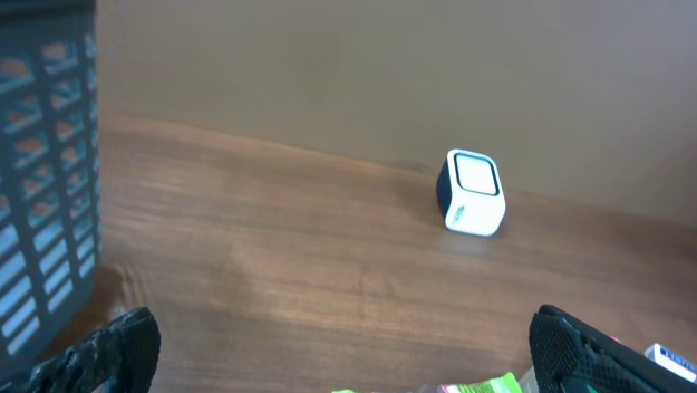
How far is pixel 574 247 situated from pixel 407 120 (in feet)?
1.188

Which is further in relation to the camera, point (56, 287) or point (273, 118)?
point (273, 118)

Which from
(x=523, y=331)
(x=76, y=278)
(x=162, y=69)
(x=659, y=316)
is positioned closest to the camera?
(x=76, y=278)

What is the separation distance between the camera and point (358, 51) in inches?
23.54

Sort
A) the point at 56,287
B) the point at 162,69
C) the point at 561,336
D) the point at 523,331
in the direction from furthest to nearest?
the point at 162,69
the point at 523,331
the point at 56,287
the point at 561,336

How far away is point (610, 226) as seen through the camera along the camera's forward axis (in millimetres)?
708

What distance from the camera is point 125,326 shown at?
80mm

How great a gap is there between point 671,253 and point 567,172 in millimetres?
233

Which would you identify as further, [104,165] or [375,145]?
[375,145]

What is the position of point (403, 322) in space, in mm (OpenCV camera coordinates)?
(62, 142, 409)

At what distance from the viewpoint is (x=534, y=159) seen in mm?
706

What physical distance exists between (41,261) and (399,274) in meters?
0.362

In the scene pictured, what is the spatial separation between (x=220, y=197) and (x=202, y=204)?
30mm

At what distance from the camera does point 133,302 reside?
35.5 cm

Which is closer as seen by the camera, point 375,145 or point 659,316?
point 659,316

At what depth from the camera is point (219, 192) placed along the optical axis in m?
0.529

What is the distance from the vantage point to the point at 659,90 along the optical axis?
0.625 m

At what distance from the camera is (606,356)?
6.9cm

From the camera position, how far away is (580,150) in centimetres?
69.3

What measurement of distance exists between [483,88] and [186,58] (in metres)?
0.510

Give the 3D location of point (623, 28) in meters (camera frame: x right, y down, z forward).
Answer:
(0.436, -0.266, 0.571)

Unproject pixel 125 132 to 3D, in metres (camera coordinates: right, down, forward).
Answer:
(-0.377, -0.108, 0.606)

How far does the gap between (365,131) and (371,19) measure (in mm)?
191
